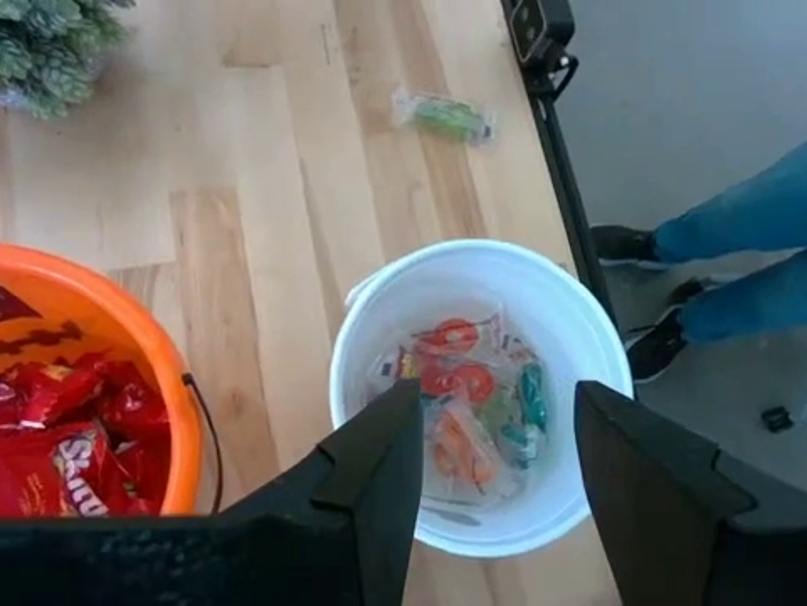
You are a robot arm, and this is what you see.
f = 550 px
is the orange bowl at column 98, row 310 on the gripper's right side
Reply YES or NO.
NO
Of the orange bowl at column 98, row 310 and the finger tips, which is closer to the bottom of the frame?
the finger tips
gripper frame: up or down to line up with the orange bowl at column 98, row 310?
down
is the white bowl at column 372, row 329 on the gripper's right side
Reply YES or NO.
NO
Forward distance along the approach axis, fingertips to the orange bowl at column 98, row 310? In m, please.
0.109 m
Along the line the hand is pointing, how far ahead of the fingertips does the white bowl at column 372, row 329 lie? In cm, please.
16.1 cm
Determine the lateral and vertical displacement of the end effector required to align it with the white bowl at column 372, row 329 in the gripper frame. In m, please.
left 0.051 m, down 0.049 m
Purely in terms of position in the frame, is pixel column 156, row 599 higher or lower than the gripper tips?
lower
